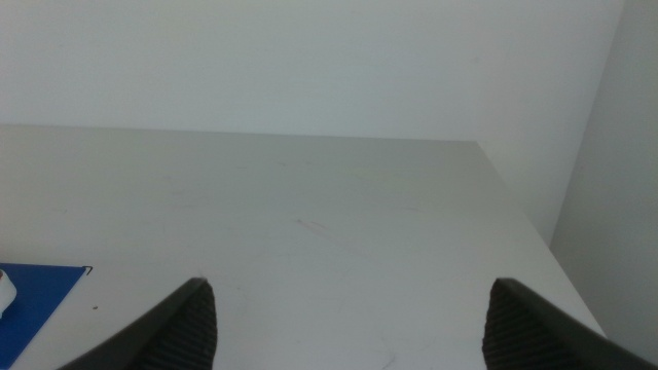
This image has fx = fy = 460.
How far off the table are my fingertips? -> 166 mm.
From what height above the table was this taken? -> 248 mm.
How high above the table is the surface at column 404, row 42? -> 137 mm.
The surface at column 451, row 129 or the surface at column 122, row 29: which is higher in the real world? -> The surface at column 122, row 29.
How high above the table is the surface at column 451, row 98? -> 64 mm.
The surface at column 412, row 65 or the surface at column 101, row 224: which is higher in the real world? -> The surface at column 412, row 65.
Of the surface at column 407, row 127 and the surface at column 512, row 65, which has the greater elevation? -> The surface at column 512, row 65.
